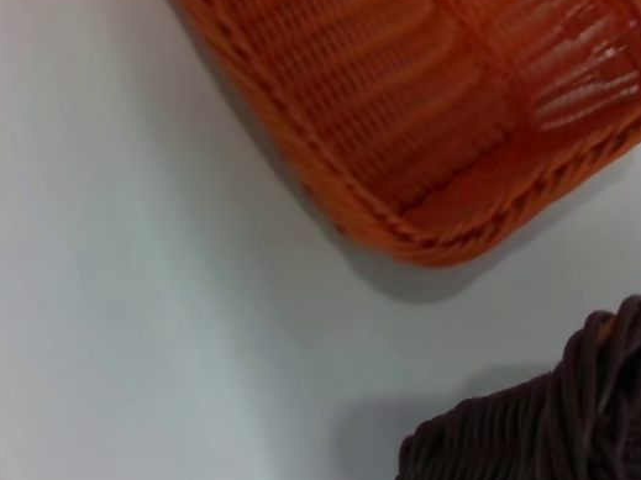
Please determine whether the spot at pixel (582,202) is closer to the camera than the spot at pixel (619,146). Nope
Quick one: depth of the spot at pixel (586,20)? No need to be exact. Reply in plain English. Depth: 377 mm.
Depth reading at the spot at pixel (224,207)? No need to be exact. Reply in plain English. It's roughly 358 mm from the lens.
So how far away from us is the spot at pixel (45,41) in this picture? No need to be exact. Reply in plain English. Maybe 354 mm.
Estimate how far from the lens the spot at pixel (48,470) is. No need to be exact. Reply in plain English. Roughly 307 mm from the viewpoint.
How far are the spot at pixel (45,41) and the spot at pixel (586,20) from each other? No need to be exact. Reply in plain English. It's about 265 mm.
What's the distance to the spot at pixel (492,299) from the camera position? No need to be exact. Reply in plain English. It's roughly 389 mm from the lens.
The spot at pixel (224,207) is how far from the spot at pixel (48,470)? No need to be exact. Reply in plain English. Best guess: 136 mm.
